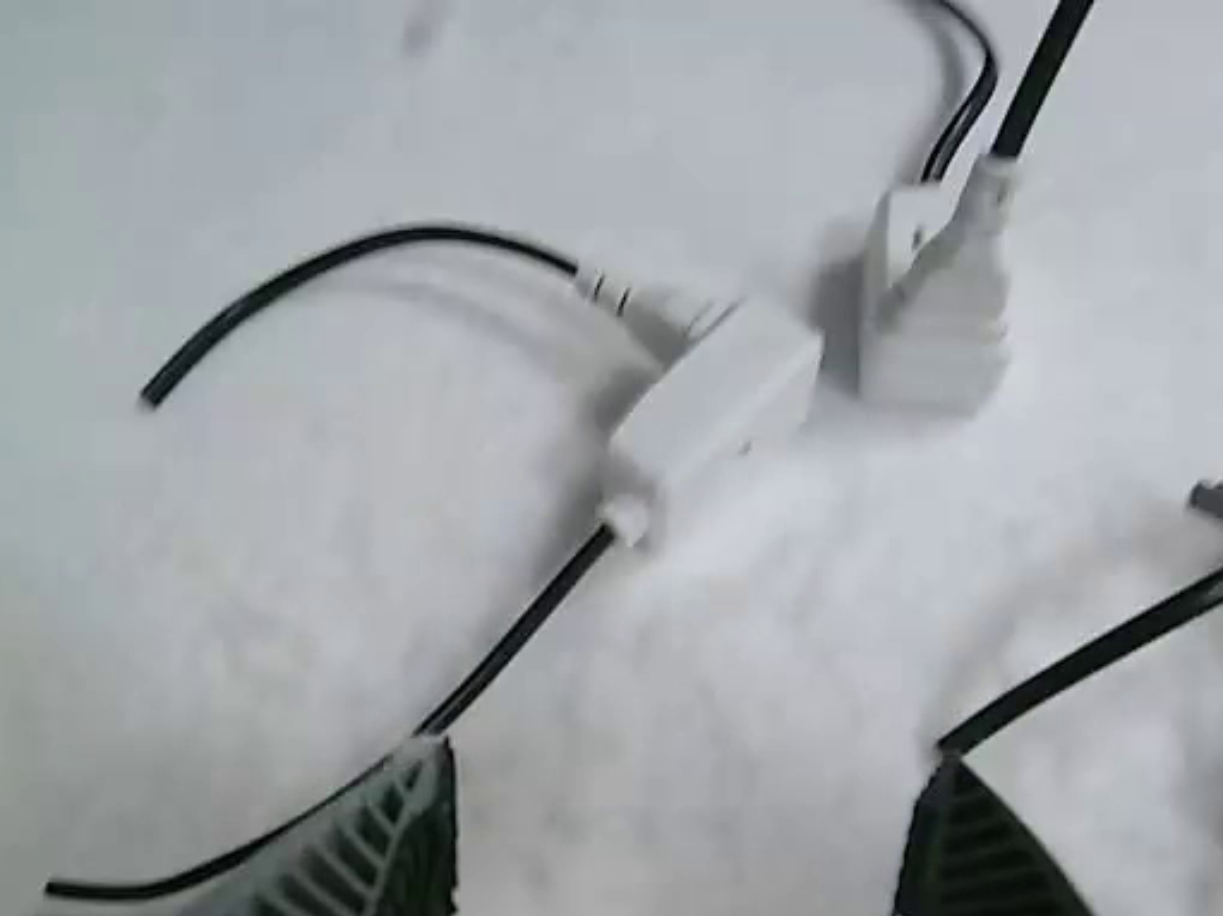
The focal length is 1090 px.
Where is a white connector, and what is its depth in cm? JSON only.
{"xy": [936, 269], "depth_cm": 20.2}
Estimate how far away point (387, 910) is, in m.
0.100
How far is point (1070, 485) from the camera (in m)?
0.210
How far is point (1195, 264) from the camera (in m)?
0.225
